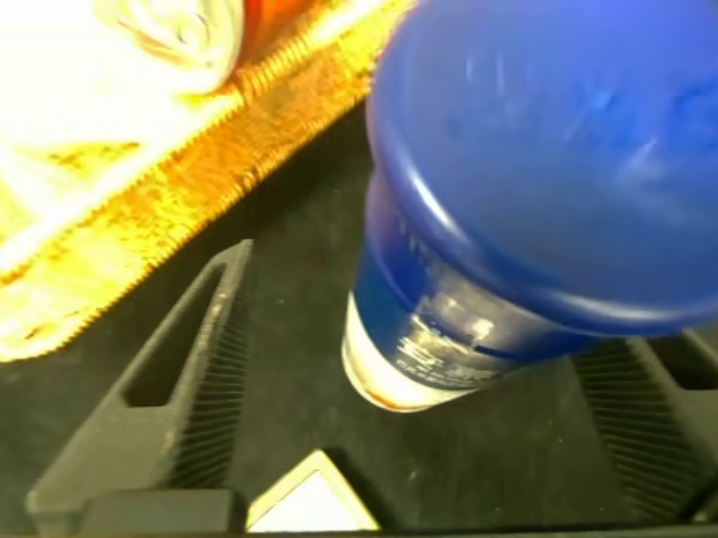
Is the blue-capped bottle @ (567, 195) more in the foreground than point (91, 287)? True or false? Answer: True.
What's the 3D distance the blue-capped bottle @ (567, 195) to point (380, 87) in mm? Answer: 27 millimeters.
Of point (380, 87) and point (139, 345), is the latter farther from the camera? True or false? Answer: True.
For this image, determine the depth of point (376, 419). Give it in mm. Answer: 205 millimeters.
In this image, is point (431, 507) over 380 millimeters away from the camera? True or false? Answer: False.
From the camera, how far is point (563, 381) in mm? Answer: 218 millimeters.
